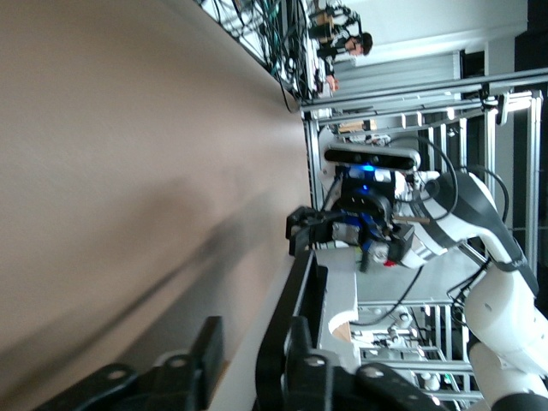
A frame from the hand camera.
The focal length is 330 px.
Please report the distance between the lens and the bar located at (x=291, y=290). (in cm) roughly 18.8cm
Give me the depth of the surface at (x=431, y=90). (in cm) roughly 126.2cm
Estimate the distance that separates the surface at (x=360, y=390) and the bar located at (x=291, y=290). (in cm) roughly 8.7cm
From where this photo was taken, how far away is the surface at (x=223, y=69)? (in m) roughly 0.543m
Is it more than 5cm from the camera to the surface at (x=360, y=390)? yep
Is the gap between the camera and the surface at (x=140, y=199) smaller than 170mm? nope
